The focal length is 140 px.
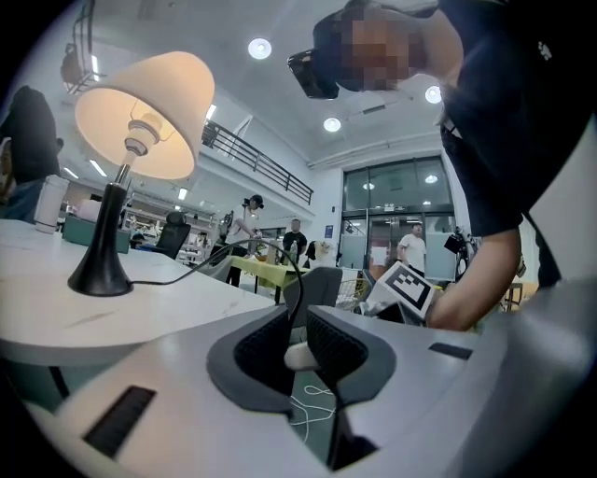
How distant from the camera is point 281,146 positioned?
4207 mm

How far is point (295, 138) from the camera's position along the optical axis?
4.435 m

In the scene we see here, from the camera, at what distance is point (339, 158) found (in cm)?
455.4

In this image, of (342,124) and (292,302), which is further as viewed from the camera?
(342,124)

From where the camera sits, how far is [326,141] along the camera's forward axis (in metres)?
4.553

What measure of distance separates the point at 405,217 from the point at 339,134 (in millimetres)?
3468

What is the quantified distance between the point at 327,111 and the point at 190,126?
4.956 m

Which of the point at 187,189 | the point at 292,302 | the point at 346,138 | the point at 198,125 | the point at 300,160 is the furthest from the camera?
the point at 300,160

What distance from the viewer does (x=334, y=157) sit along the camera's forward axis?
179.76 inches

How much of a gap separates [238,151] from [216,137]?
69.4 centimetres

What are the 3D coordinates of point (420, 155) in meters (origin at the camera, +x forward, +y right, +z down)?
(3.264, 3.880, -2.642)

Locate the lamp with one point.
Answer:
(140, 116)

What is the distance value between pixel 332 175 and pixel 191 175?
4.487 metres

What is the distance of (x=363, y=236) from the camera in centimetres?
413.8

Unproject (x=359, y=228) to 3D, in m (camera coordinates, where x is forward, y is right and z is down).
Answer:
(4.289, 1.962, -0.326)

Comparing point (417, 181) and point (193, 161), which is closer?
point (193, 161)

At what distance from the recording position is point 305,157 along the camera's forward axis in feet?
16.197

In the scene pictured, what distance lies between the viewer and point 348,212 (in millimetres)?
4563

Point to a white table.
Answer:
(140, 313)
